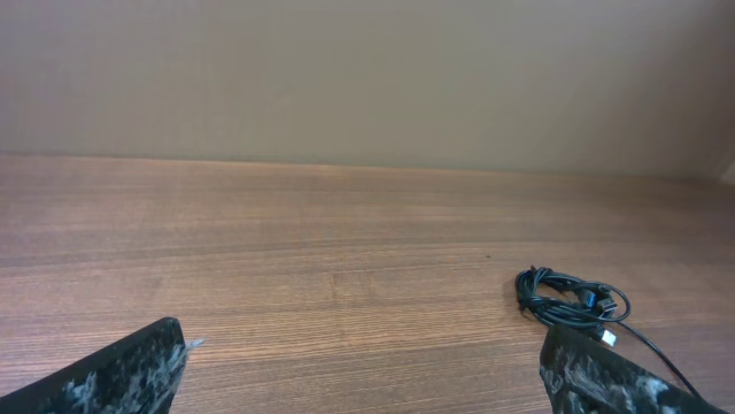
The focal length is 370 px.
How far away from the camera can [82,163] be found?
51.8cm

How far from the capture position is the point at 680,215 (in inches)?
25.36

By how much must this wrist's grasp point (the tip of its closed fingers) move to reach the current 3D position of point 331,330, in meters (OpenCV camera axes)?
(-0.031, 0.073, 0.229)

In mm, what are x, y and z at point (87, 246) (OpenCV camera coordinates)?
(-284, 39, 373)

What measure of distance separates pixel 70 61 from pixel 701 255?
909 millimetres

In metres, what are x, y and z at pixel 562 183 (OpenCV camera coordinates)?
(0.366, -0.047, 0.700)

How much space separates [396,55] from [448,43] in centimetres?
8.5

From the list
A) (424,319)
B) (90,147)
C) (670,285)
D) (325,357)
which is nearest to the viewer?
(325,357)

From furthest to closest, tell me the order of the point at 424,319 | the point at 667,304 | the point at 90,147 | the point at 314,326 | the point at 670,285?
the point at 90,147 > the point at 670,285 > the point at 667,304 > the point at 424,319 > the point at 314,326

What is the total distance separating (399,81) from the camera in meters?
0.597

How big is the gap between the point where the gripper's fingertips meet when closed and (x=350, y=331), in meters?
0.242

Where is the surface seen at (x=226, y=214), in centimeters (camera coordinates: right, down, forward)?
(-17.5, 0.8, 45.9)

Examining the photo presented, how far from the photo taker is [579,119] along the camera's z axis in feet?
2.317

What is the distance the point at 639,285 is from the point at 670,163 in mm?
539

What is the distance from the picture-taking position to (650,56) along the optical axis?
0.670 meters

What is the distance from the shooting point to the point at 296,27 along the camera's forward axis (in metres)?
0.525

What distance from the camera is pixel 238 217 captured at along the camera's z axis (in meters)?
0.455

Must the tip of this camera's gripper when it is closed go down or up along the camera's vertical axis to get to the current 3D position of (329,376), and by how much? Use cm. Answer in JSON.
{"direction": "down", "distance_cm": 9.5}

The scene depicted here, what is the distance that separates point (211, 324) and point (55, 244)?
201 mm

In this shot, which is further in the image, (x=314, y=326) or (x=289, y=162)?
(x=289, y=162)

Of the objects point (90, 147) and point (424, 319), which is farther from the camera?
point (90, 147)

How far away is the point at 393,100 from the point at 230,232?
0.340 metres

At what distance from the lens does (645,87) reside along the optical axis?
70.3 cm

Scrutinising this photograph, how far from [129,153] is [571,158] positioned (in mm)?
798

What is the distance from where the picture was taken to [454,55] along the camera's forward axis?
1.949 feet

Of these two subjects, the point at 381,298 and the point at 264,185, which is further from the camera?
the point at 264,185

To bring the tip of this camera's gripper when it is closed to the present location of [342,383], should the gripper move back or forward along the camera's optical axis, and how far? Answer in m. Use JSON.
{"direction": "forward", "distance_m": 0.185}
